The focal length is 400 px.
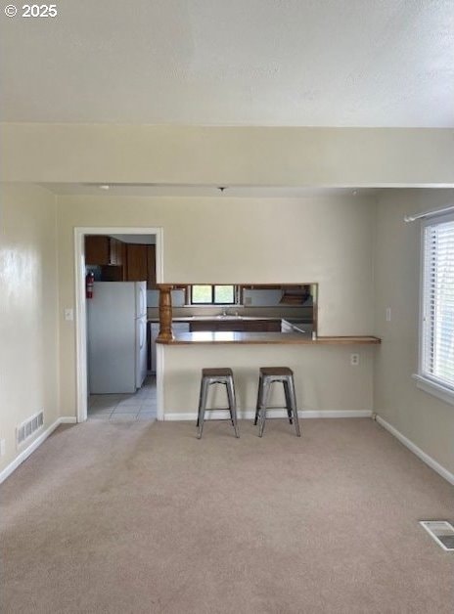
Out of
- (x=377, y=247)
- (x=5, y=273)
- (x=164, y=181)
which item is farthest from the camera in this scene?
(x=377, y=247)

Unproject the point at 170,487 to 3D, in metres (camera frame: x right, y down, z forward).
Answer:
(-0.40, 1.28, 2.86)

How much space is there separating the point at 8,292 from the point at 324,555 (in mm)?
2712

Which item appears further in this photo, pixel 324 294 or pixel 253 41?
pixel 324 294

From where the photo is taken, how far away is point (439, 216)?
3035 mm

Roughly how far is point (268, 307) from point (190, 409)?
2.82 meters

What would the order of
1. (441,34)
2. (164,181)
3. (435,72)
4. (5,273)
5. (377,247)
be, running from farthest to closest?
(377,247)
(5,273)
(164,181)
(435,72)
(441,34)

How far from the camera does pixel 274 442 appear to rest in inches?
144

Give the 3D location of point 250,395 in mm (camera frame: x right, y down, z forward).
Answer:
(256, 944, 4305)

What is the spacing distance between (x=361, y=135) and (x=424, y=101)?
37cm

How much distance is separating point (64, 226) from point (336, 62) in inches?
127

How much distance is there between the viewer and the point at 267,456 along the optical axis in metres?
3.37

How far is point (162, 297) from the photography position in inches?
165

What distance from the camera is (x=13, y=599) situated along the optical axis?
1.85 meters

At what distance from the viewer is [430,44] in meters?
1.51

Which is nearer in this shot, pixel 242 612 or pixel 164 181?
pixel 242 612

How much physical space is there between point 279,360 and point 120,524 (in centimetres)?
235

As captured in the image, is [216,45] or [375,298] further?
[375,298]

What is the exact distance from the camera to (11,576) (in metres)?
1.99

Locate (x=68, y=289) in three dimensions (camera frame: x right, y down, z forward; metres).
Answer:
(-1.62, -0.17, 4.12)

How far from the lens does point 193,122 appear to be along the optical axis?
220cm

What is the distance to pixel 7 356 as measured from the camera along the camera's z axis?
300cm

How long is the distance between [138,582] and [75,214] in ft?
10.9
